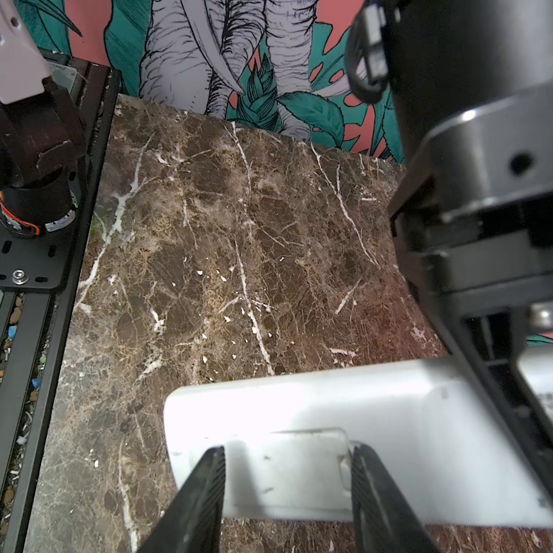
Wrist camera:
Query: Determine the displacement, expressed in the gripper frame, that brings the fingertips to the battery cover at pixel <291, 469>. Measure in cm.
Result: right by 0.3, down by 1.2, forward by 0.6
